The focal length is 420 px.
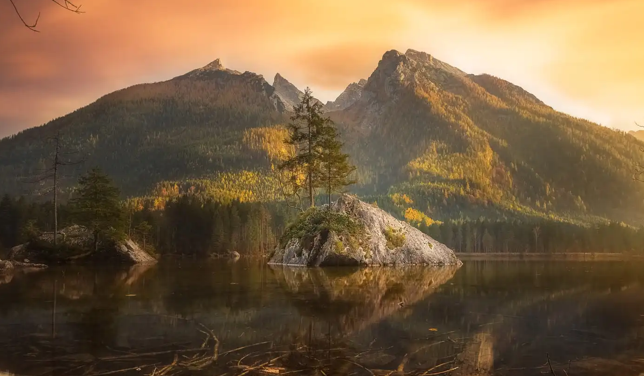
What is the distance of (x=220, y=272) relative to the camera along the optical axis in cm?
3072

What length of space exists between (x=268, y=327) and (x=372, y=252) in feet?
81.1

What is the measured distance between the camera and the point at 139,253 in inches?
1747

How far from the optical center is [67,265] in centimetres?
3695

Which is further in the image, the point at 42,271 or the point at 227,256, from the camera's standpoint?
the point at 227,256

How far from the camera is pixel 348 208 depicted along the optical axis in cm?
3588

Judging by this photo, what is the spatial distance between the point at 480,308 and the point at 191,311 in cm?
897

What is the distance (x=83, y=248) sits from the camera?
136ft

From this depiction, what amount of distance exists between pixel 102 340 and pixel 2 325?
3.60 metres

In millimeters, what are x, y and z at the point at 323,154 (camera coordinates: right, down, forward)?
(274, -3015, 37595)

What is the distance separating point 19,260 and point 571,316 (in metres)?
43.8

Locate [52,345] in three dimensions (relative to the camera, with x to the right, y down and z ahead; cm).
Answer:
(-537, 315, 857)

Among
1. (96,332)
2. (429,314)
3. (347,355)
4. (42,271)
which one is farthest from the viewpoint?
(42,271)

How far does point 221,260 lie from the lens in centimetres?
5535

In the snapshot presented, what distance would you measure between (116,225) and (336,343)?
4016 centimetres

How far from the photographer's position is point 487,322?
10.6 metres

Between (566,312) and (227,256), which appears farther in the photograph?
(227,256)

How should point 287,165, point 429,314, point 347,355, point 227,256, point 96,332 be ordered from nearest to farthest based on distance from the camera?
point 347,355 → point 96,332 → point 429,314 → point 287,165 → point 227,256

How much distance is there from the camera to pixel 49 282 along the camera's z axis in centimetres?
2160

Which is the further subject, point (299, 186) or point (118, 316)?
point (299, 186)

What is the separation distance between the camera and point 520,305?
44.3 ft

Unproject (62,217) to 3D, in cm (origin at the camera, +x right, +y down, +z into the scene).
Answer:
(-4502, 514, 7517)

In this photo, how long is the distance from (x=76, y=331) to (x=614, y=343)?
12.0 m
